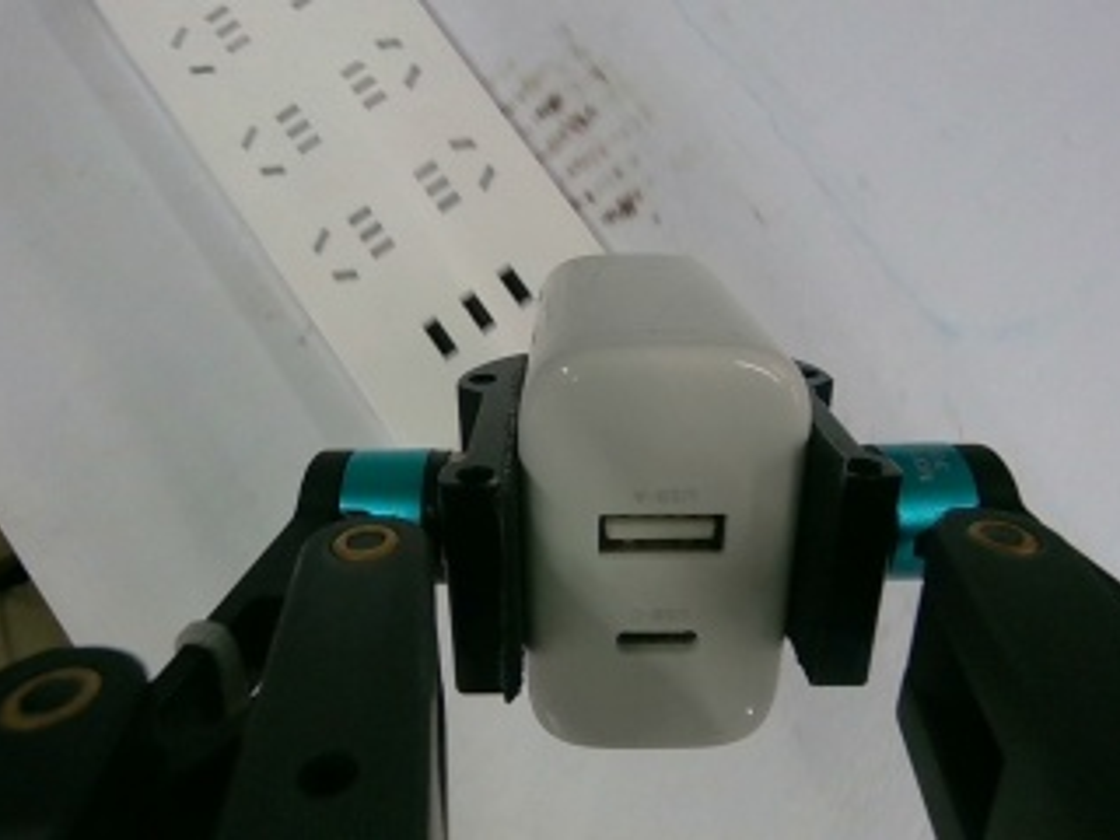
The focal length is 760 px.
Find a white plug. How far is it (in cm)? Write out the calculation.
Pixel: (663, 428)
Edge pixels: (526, 500), (792, 500)
Size in the image = 792 - 526 = 266 px
True size: about 3.1 cm
Distance from the camera = focal length * true size / size in the image = 760 * 3.1 / 266 = 8.9 cm
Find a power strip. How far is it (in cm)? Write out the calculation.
Pixel: (400, 204)
Edge pixels: (256, 235), (474, 82)
Size in the image = sqrt((474 - 256)^2 + (235 - 82)^2) = 266 px
True size: about 8.4 cm
Distance from the camera = focal length * true size / size in the image = 760 * 8.4 / 266 = 24.0 cm
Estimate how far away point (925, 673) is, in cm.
7.5
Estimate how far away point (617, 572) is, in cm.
8.9
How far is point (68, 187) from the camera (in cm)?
26.7
